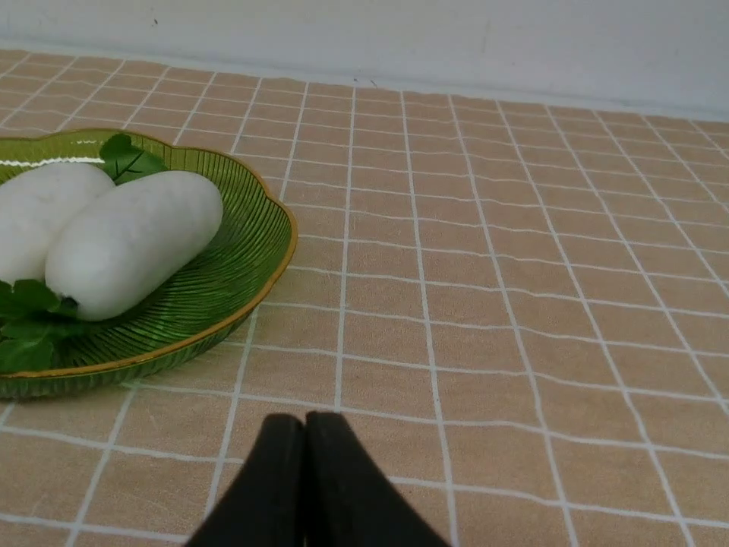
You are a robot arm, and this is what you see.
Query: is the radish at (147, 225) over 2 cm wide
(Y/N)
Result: Y.
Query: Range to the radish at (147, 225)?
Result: 13.0 in.
